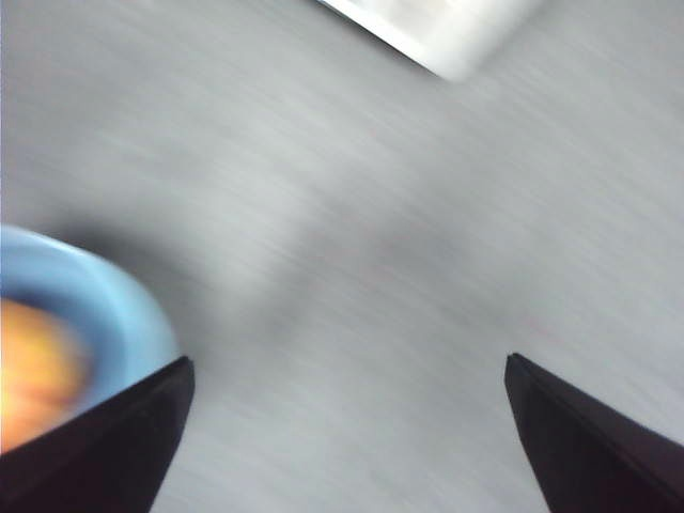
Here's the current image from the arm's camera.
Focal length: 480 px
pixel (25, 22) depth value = 25.0 centimeters
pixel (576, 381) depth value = 30.3 centimeters
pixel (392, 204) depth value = 28.9 centimeters
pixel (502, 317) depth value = 29.6 centimeters
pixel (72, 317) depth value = 22.3 centimeters
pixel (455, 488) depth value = 26.9 centimeters
